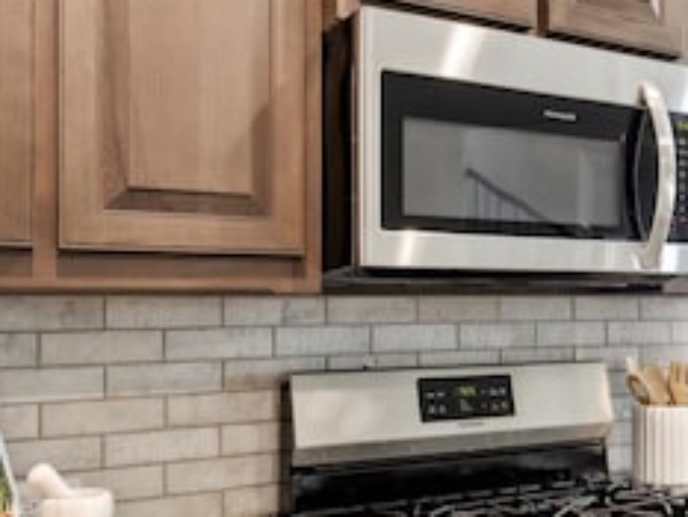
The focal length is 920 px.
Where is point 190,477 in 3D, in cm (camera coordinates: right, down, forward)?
(-28, 42, 176)

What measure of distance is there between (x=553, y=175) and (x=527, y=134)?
9cm

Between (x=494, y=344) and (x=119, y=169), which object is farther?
(x=494, y=344)

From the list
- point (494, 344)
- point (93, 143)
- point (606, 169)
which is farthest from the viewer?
point (494, 344)

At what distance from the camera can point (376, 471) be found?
6.11 ft

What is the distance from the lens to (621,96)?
1.73 metres

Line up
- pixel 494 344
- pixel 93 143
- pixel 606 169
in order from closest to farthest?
pixel 93 143, pixel 606 169, pixel 494 344

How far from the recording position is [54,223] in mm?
1425

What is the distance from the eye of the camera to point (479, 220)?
1.59 meters

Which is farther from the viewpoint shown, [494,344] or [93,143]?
[494,344]

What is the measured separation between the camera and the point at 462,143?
5.22 ft

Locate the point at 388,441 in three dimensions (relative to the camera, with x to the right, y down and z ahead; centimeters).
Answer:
(10, 38, 186)

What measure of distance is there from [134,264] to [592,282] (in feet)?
2.82

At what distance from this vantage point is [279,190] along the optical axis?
156 centimetres

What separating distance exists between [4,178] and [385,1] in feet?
2.21

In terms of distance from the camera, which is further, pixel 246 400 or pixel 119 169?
pixel 246 400

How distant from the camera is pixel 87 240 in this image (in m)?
1.43

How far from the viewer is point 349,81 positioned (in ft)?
5.09

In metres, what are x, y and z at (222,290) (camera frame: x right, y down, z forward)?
(-0.19, 0.06, 1.53)

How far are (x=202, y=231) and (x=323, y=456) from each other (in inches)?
22.4

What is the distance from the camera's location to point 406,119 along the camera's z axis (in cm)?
154

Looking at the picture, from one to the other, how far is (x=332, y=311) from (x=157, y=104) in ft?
2.03

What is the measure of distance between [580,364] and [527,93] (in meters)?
0.74
